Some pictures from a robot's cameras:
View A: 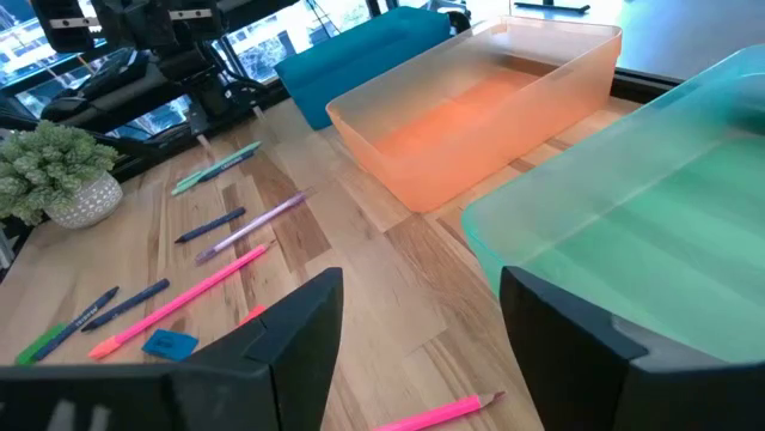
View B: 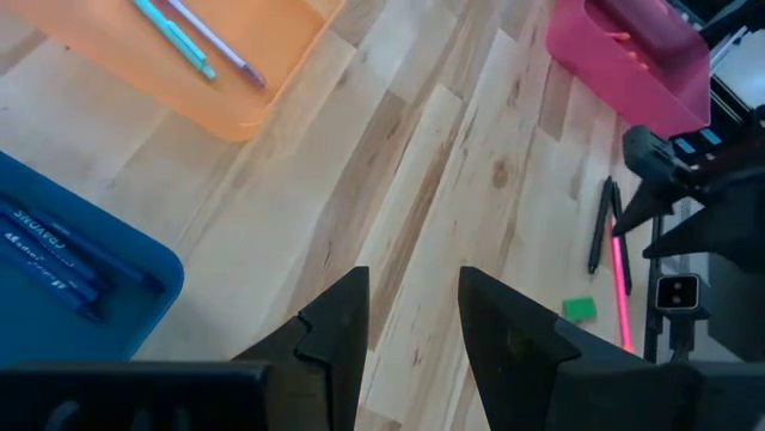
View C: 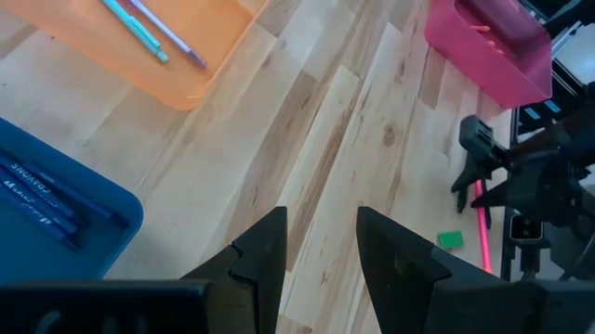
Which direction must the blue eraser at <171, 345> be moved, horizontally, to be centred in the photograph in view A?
right
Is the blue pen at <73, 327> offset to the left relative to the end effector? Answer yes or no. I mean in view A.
yes
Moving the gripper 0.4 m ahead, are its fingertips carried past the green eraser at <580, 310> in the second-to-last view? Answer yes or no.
yes
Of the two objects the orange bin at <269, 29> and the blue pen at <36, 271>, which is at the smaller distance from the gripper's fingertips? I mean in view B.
blue pen
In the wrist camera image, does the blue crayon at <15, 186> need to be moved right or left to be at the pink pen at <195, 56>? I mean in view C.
right
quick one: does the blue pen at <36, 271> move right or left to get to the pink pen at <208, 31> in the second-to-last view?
right
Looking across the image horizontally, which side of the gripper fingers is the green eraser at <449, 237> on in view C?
right
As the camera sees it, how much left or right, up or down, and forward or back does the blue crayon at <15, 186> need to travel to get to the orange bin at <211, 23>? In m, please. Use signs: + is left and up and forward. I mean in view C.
[-0.113, +0.181, +0.119]
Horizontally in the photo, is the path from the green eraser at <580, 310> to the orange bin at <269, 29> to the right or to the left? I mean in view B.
left
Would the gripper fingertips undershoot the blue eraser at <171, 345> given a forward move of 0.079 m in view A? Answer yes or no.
yes
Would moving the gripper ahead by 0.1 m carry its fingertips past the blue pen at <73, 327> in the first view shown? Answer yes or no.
no
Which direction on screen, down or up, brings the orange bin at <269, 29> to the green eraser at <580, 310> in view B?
down
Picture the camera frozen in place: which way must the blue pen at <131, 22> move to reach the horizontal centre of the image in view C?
right
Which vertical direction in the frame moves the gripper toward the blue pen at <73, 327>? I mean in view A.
down
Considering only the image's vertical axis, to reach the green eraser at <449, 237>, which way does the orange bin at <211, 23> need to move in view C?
down
